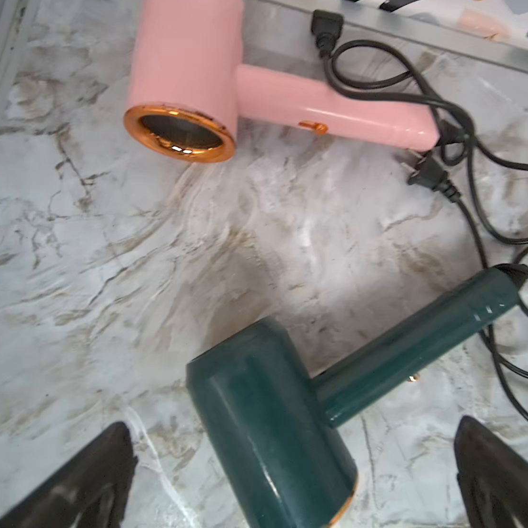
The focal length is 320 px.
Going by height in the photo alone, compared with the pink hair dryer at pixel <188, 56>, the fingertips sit lower.
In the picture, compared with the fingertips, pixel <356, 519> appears lower.
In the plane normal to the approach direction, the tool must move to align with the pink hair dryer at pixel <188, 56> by 6.6 cm to the left and 10.1 cm up.
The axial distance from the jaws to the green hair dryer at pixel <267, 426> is 6.0 cm.
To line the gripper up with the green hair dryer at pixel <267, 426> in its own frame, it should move 1.5 cm to the left and 7.7 cm down.
